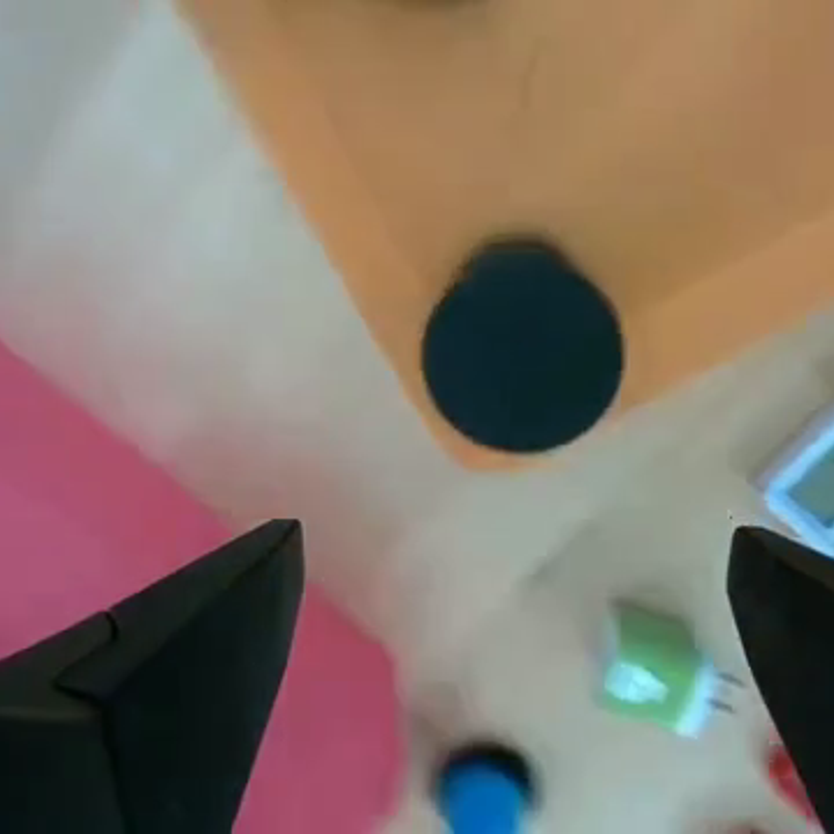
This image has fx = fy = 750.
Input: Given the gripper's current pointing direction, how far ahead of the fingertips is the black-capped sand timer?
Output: Approximately 6.9 centimeters.
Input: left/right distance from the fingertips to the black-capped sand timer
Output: My estimate is 0.8 centimeters right.
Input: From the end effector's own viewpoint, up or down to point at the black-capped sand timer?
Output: Go up to aim at the black-capped sand timer.
